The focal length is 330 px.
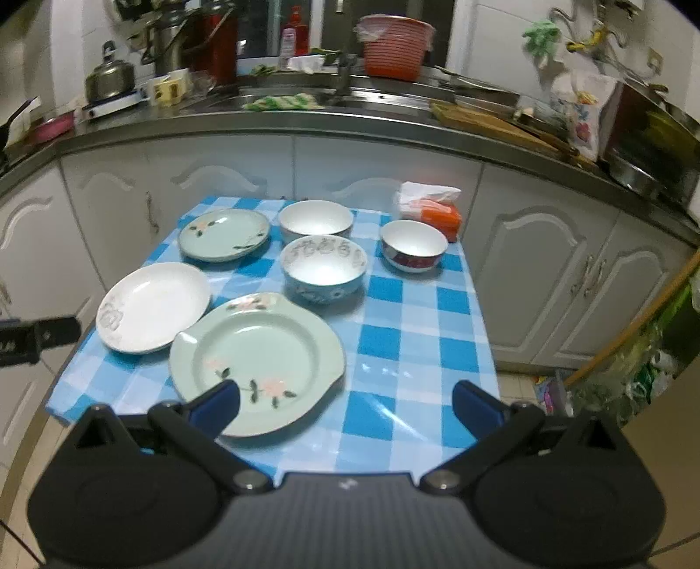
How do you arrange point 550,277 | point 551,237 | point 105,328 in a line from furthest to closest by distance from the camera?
1. point 550,277
2. point 551,237
3. point 105,328

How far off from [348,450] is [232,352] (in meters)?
0.18

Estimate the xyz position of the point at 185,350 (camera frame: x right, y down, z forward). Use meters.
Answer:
(-0.193, 0.052, 0.349)

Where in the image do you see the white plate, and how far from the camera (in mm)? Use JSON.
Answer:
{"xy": [153, 307], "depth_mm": 427}

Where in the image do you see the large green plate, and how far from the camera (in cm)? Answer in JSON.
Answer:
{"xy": [256, 361], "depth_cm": 37.8}

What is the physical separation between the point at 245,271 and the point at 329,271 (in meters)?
0.14

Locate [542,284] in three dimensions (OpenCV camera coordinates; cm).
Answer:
(53.1, -5.8, 77.9)

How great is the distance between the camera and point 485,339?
1.465 feet

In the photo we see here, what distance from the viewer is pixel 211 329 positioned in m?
0.38

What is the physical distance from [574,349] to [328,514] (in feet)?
3.94

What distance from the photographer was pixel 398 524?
0.143ft

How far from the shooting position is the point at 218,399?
0.10 m

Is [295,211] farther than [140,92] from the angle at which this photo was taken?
No

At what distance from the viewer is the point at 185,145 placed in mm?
631

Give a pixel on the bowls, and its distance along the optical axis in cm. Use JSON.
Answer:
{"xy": [324, 269], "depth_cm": 50.4}

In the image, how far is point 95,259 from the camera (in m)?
0.93

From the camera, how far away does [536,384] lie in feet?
3.53

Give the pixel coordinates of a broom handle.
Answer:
[642, 319]

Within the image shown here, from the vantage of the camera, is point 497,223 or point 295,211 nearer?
point 295,211

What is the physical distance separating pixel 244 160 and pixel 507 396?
3.612ft

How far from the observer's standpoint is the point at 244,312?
1.338 feet
